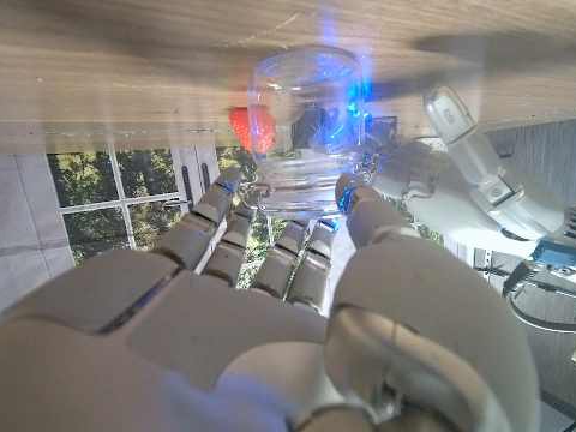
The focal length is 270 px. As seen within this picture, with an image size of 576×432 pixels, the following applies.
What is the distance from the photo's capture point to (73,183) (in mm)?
564

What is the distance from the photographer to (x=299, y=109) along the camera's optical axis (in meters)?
0.131

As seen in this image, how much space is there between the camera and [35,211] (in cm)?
54.8

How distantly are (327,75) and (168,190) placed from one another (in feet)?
1.930

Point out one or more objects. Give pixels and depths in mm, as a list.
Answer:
- jar [312,125]: 132 mm

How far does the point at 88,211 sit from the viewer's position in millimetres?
579

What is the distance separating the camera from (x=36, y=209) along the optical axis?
1.798 ft

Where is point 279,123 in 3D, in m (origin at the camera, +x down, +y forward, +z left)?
(-0.042, 0.134, 0.004)

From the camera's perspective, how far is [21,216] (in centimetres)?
54.1

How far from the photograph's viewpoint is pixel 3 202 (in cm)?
53.0

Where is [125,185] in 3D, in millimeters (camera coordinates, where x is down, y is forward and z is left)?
(-62, 599, 359)

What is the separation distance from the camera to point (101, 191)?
58.5 centimetres
